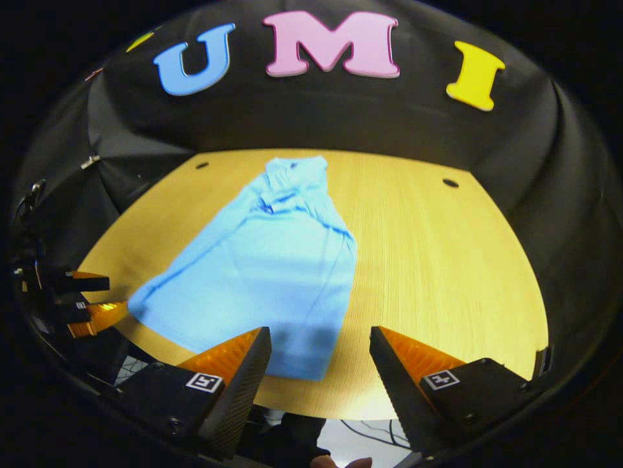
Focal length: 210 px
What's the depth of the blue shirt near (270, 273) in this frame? 295 millimetres.
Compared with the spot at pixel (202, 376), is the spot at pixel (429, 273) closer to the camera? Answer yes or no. No.
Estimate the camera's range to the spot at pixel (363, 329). 225 millimetres.
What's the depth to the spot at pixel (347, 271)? 294 millimetres.
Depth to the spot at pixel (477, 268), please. 277 millimetres.
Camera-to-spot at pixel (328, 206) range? 410 millimetres.
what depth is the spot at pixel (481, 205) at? 421 millimetres.
